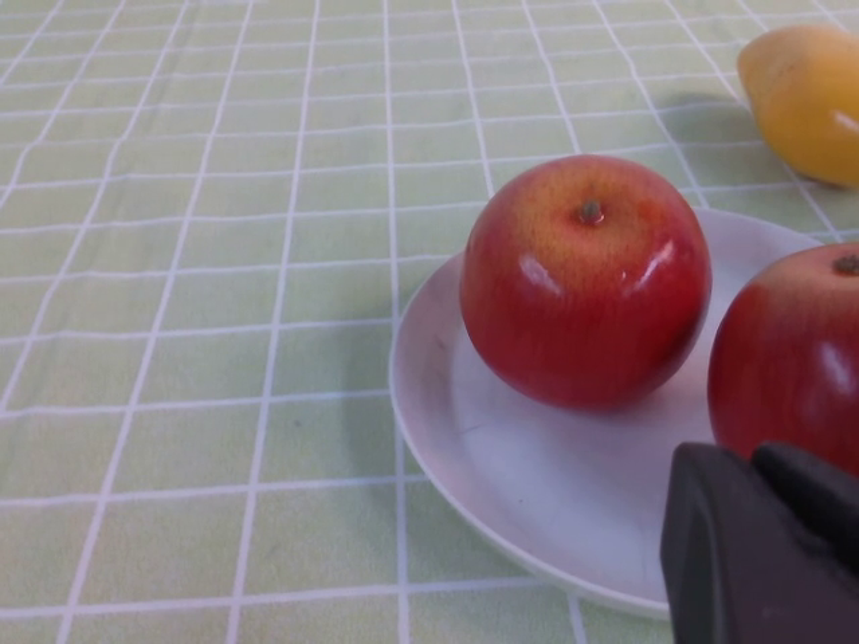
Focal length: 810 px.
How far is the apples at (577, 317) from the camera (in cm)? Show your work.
True size ≈ 7.9 cm
Edge pixels: (560, 405), (610, 158)
Size in the image = sqrt((610 - 560)^2 + (405 - 158)^2) = 252 px
Depth = focal length * true size / size in the image = 810 * 7.9 / 252 = 25.4 cm
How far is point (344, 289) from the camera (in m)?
0.343
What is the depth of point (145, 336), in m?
0.327
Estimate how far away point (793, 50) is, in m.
0.374
